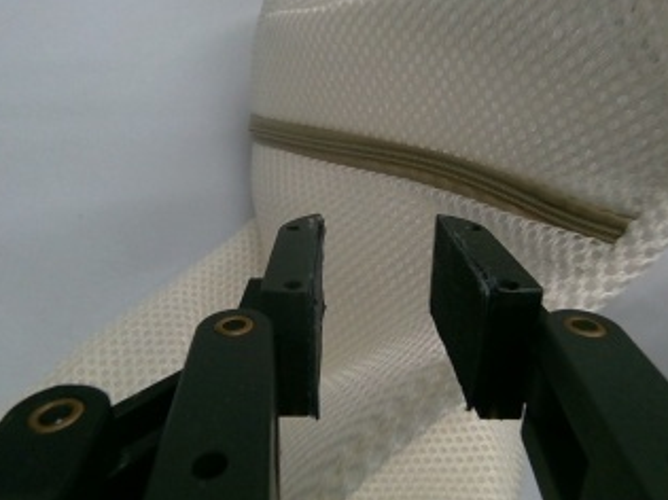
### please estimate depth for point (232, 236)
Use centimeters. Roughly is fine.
23 cm

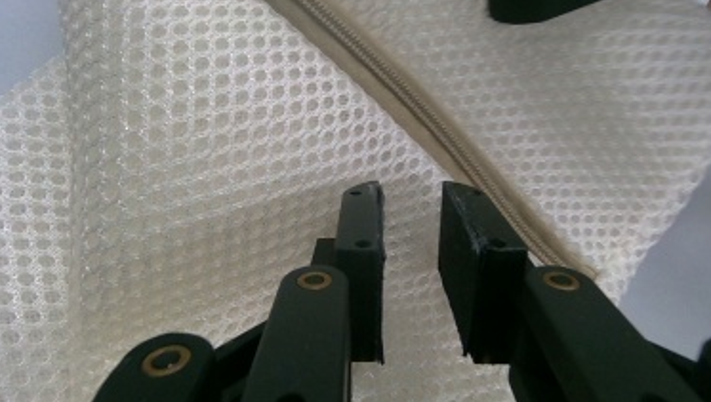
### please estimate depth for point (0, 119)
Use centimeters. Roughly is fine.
11 cm

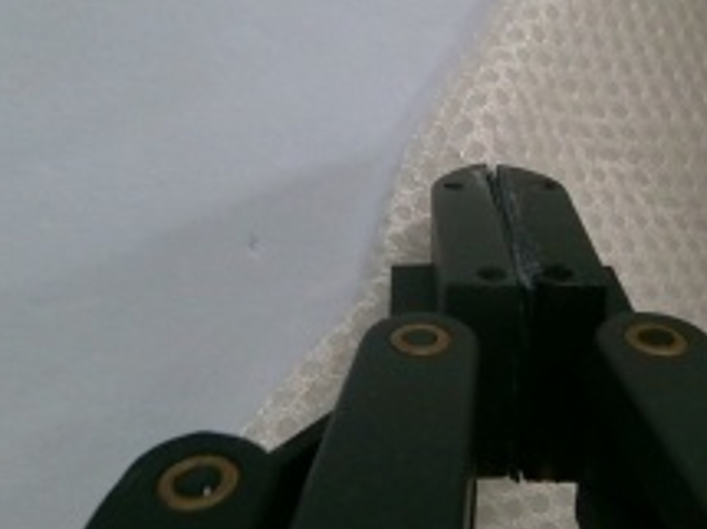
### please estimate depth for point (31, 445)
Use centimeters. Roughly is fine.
10 cm

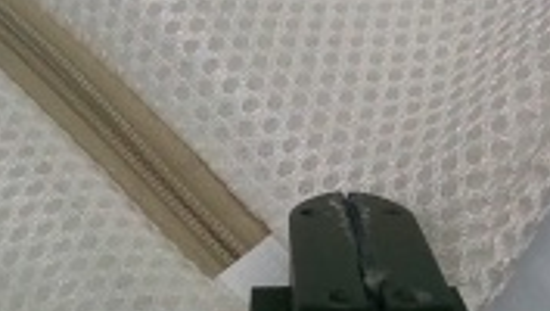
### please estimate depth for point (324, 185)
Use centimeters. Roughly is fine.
10 cm

